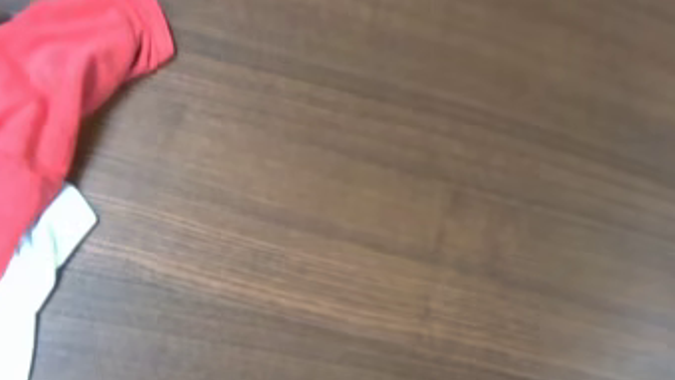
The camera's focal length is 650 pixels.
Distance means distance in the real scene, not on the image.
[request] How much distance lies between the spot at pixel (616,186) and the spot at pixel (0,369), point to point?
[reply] 14.7 inches
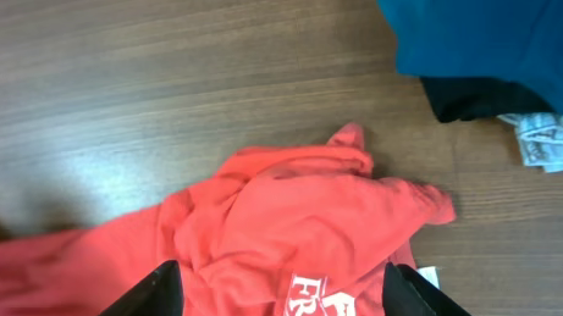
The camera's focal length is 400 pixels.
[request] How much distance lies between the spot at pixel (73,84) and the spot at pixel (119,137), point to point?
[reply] 3.4 inches
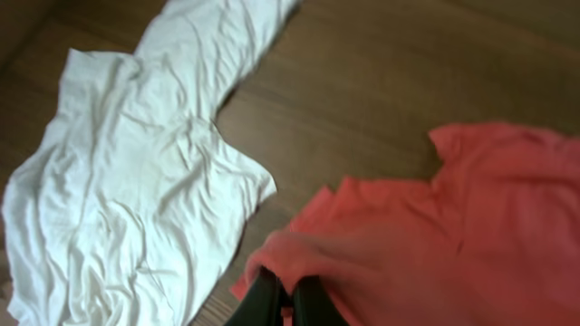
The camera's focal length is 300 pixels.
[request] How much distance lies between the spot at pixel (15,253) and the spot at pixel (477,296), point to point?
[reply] 21.2 inches
